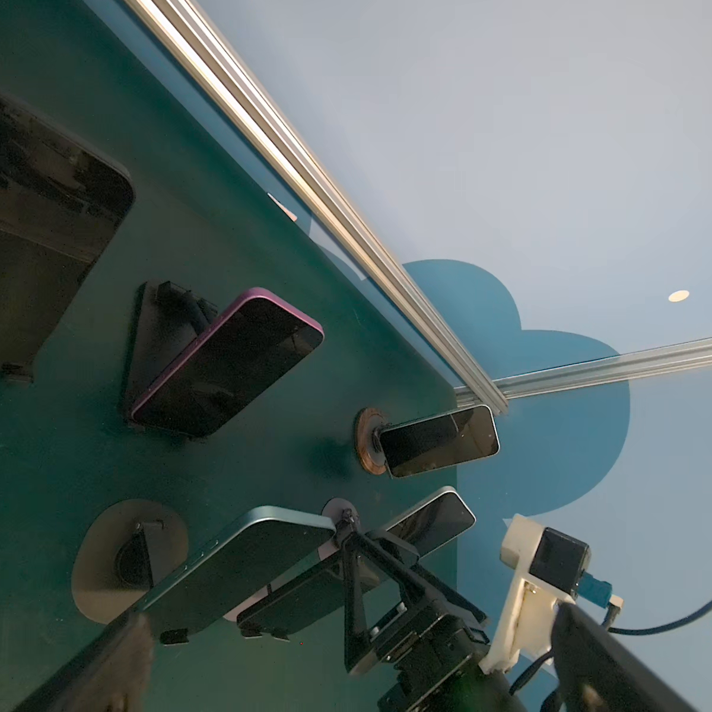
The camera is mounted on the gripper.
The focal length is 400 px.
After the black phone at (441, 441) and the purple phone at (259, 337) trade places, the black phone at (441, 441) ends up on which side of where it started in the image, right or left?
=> left
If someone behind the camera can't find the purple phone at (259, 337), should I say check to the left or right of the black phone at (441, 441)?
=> left
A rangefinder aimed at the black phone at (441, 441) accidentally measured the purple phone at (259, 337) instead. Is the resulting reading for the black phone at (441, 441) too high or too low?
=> too low
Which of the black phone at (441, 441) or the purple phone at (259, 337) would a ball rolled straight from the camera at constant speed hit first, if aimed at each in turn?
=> the purple phone
